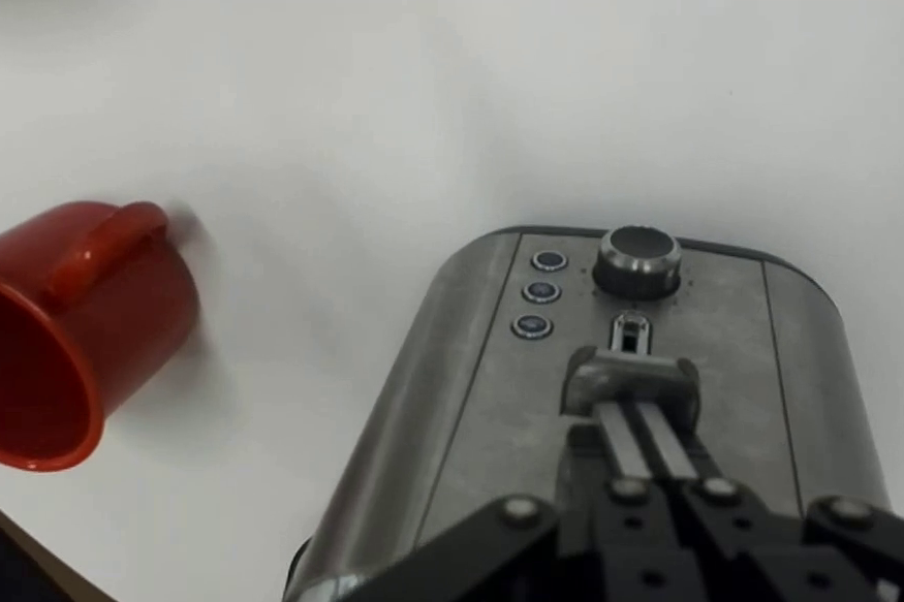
1. Which image direction, left or right, takes a centred tool toward the dial @ (638, 264)?
right
2. If the red mug @ (123, 309) shifted slightly right in the frame, would the horizontal distance between the red mug @ (123, 309) and the lever @ (629, 376) shrink?
yes
3. Suppose the lever @ (629, 376) leans over sideways onto the red mug @ (123, 309). Which side of the lever @ (629, 376) should be propped, left or right, camera's view?
left
4. With two side-by-side cameras at this spot, which would have the bigger pixel offset between views: the lever @ (629, 376) or the red mug @ (123, 309)?
the lever
5. Using clock directions with 12 straight ahead, is the dial @ (638, 264) nearer 9 o'clock or 3 o'clock for someone in front of the camera facing it?
9 o'clock
6. Would the lever @ (629, 376) need a longer hook than the red mug @ (123, 309) to pull it in to the camera?
no
